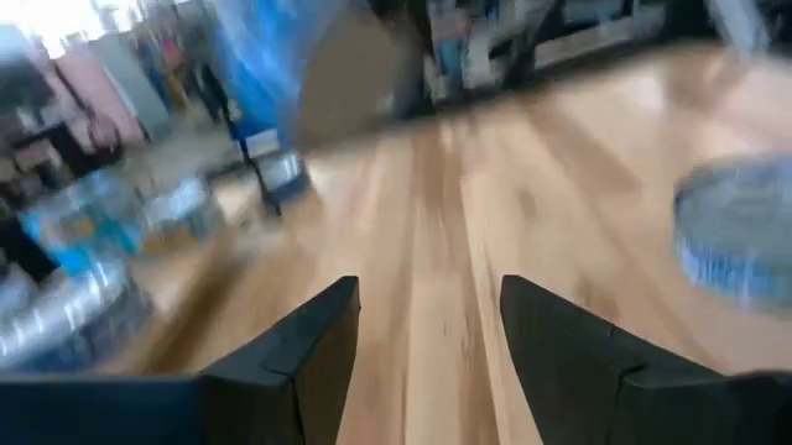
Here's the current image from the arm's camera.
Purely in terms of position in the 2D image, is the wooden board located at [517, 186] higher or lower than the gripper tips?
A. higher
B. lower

A. higher

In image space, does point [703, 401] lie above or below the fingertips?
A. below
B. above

A. below

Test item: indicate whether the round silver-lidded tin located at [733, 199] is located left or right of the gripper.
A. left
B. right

B. right

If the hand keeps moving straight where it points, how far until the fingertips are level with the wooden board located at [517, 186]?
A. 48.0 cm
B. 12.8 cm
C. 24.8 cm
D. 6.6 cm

C. 24.8 cm

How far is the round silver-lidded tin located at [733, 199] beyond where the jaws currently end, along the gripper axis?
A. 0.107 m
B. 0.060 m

A. 0.107 m

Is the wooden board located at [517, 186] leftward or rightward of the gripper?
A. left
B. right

B. right

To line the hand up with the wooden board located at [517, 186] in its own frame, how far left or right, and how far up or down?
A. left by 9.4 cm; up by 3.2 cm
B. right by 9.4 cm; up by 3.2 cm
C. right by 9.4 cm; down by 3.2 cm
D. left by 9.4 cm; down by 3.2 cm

C. right by 9.4 cm; down by 3.2 cm

